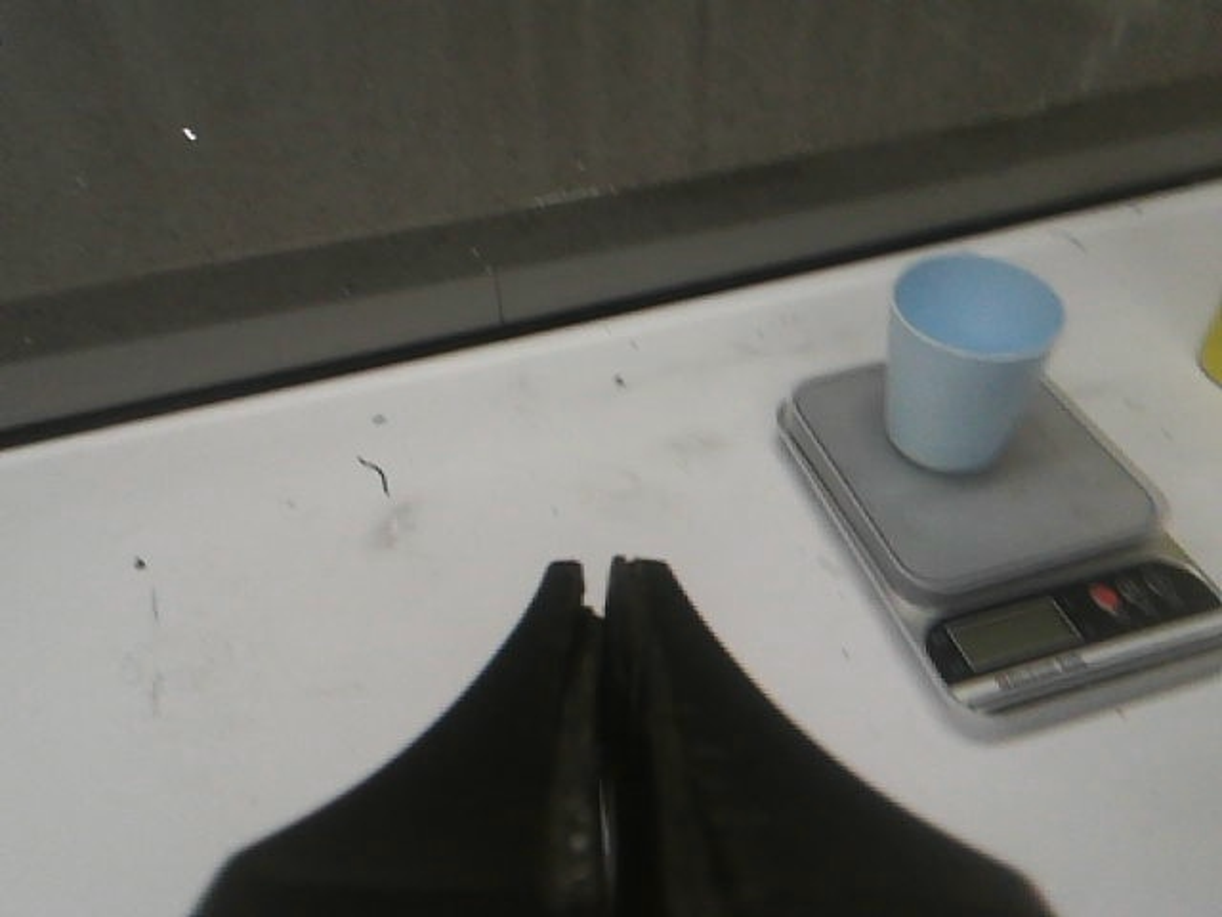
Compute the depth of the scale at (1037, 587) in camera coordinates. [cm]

43.0 centimeters or so.

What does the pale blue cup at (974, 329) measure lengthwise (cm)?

10.2 centimeters end to end.

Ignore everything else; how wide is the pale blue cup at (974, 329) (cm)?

That'd be about 6.8 centimeters.

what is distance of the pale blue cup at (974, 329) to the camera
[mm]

About 464 millimeters from the camera.

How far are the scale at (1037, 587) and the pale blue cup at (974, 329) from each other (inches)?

It comes to 5.0 inches.

